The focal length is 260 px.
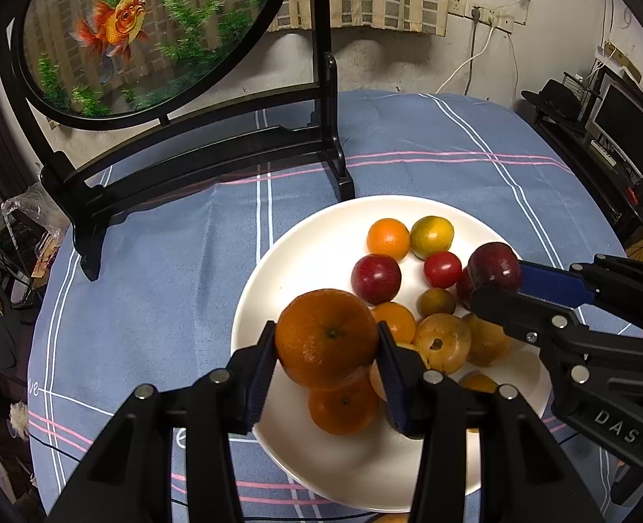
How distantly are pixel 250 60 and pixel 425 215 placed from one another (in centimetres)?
81.2

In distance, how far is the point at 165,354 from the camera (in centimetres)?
19.0

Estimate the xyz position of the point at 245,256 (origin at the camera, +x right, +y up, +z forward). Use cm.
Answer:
(-7.2, 0.5, 24.2)

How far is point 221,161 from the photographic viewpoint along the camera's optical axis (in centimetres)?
26.9

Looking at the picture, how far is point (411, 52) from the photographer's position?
66.4cm

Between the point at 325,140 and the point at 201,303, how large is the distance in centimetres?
21.4

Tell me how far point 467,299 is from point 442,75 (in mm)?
986

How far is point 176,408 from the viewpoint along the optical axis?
0.07m

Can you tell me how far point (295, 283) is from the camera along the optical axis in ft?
0.69

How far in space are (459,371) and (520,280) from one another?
0.10m

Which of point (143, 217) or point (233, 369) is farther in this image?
point (143, 217)

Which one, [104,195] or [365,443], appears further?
[104,195]

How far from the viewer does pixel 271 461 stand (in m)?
0.15

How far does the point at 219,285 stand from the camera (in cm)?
22.2

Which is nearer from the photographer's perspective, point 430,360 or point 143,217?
point 430,360

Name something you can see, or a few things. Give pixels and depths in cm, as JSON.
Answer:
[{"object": "white plate", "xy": [308, 248], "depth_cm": 22.0}, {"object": "cherry tomato", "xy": [443, 269], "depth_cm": 18.7}, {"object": "blue striped tablecloth", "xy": [411, 133], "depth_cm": 32.0}, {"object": "plum", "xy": [494, 266], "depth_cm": 10.4}, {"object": "black wooden stand", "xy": [214, 155], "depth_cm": 26.1}, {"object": "large orange mandarin", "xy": [327, 338], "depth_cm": 9.5}]

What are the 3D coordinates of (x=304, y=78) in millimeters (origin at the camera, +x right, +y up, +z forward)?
(-59, 630, 743)

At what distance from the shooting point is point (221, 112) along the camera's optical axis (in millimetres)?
217
